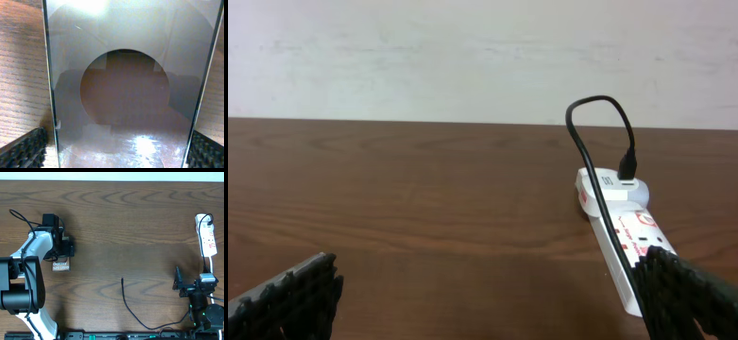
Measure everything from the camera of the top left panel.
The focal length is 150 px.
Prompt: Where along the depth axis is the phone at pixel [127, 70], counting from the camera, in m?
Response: 0.075

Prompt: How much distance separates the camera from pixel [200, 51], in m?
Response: 0.070

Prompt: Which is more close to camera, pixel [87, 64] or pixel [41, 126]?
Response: pixel [87, 64]

